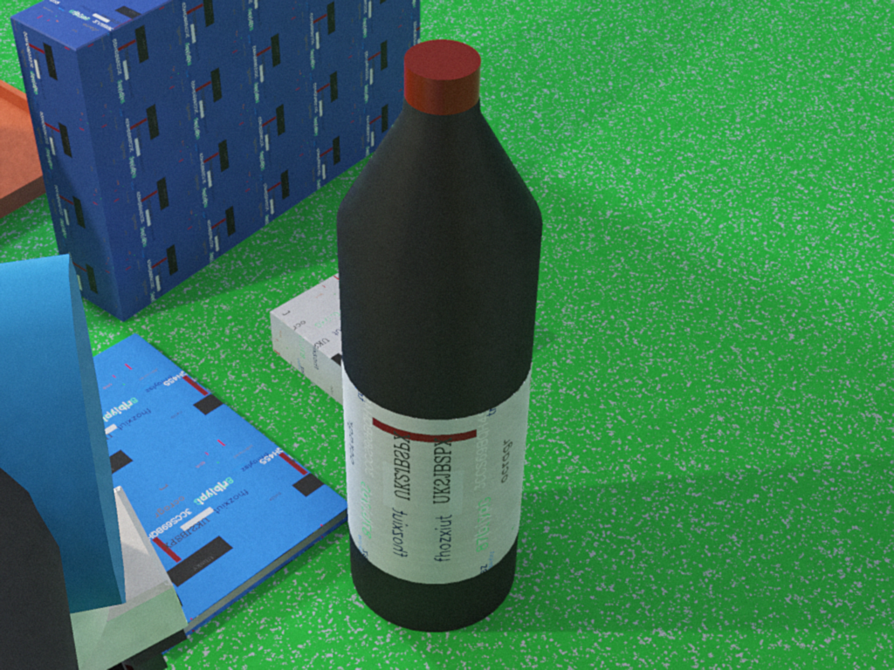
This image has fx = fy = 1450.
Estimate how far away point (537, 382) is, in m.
0.880
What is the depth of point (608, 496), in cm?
81.3
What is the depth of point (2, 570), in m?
0.301
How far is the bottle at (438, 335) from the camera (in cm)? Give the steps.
True size ≈ 8.5 cm
Edges: (340, 335), (533, 335)
Size in pixels = 533 − 340 = 193 px
Depth = focal length × true size / size in pixels = 1450 × 8.5 / 193 = 63.9 cm
